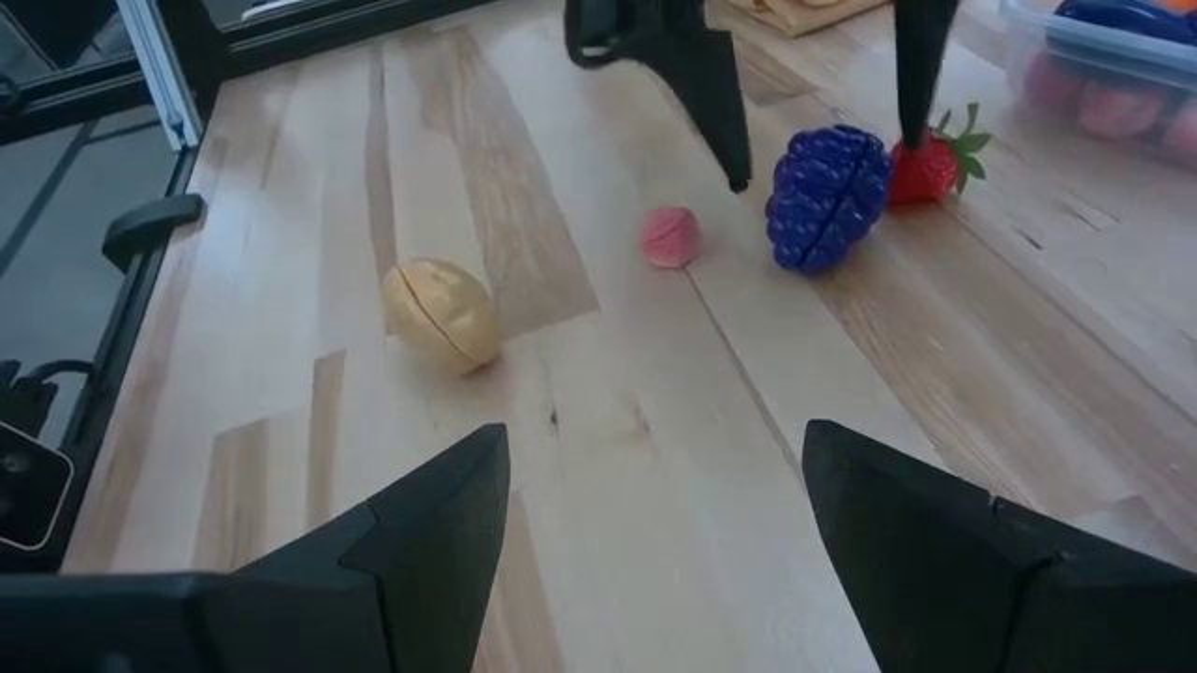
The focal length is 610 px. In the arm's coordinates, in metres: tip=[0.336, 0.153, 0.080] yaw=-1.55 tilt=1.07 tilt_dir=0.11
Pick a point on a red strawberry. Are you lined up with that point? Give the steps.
Red strawberry: at (930, 165)
Going straight down, the gripper lands at: (684, 612)
Offset right in the picture ≈ 0.125 m
Offset up in the picture ≈ 0.176 m
Picture right, in the arm's axes = (cos(yaw), sin(yaw)) = (cos(-1.55), sin(-1.55)) = (0.021, -1.000)
Picture up, in the arm's axes = (-sin(yaw), cos(yaw)) = (1.000, 0.021)
Move = offset right × picture right + offset up × picture up = 0.125 × (0.021, -1.000) + 0.176 × (1.000, 0.021) = (0.179, -0.121) m
Goal = tip + move = (0.336, 0.153) + (0.179, -0.121) = (0.515, 0.032) m
Length of the move = √(0.179² + (-0.121)²) = 0.216 m
Lined up (within 0.02 m)? 0.216 ≥ 0.02, so no
